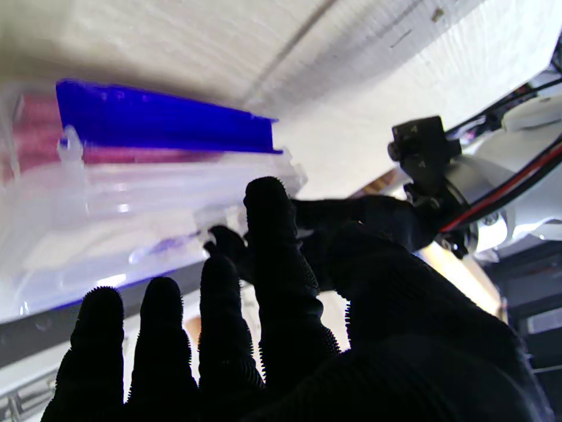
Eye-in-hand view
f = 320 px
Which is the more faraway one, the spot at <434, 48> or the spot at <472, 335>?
The spot at <434, 48>
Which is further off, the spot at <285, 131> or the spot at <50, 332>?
The spot at <50, 332>
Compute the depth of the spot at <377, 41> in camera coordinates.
10.4 in
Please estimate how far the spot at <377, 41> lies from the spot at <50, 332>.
22.1 in
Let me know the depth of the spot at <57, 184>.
4.1 in
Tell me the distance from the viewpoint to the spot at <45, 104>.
5.8 in
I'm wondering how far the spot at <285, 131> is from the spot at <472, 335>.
11.1 in
